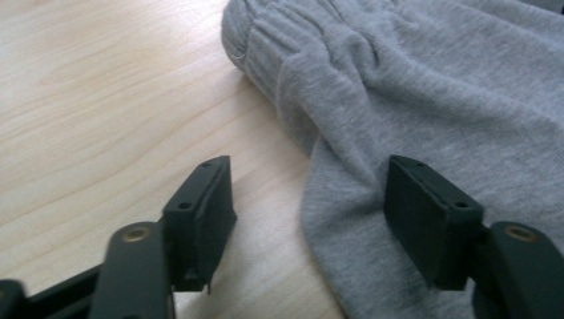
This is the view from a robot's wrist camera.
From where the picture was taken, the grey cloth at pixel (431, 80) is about 0.080 m away.
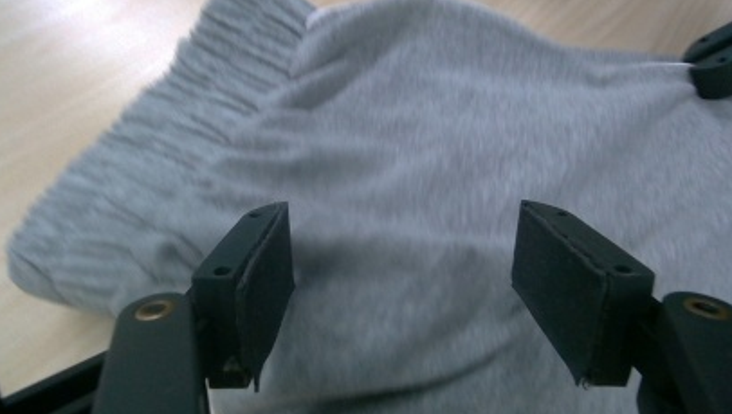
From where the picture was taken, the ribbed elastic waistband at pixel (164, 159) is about 0.164 m away.
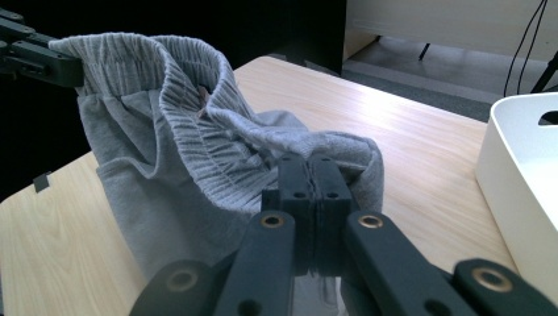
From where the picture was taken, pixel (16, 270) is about 0.367 m away.
